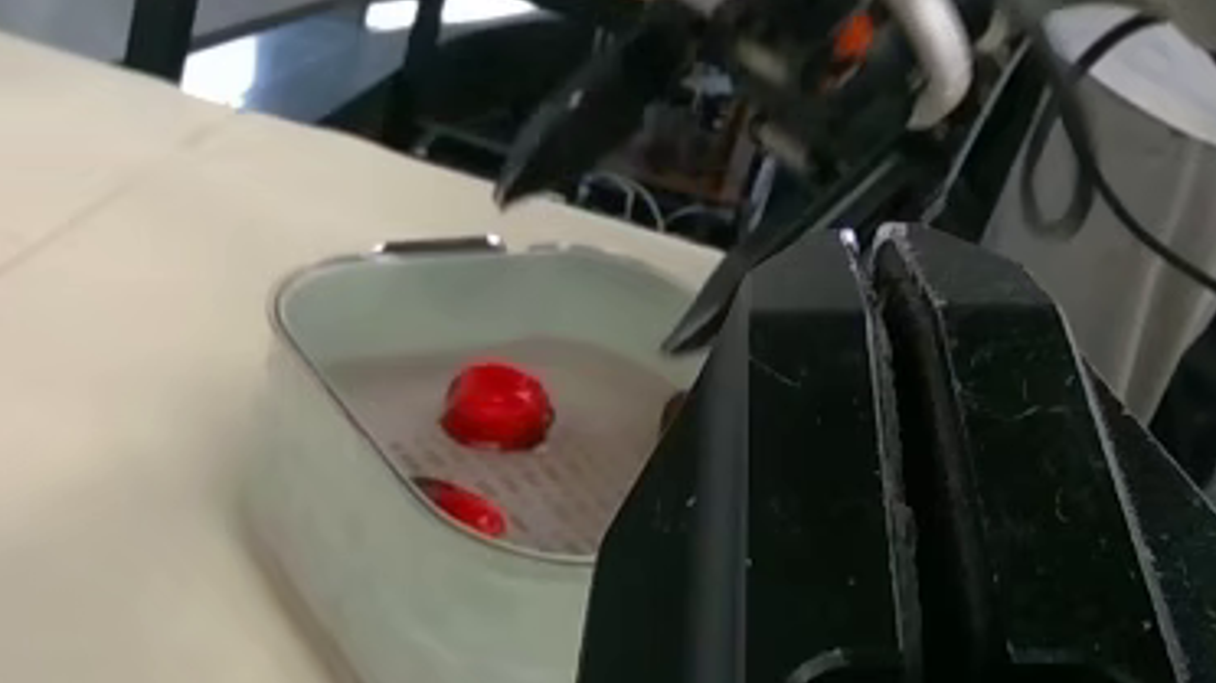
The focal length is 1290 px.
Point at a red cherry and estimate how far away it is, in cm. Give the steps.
Location: (498, 410)
Opposite edges: (446, 406), (550, 406)
Span in the image = 550 - 446 = 104 px
Physical span ≈ 3.3 cm
Distance from the camera = focal length × physical span / span in the image = 1290 × 3.3 / 104 = 40.9 cm
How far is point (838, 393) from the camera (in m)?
0.069
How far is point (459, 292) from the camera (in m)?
0.425
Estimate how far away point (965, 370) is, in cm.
7.0
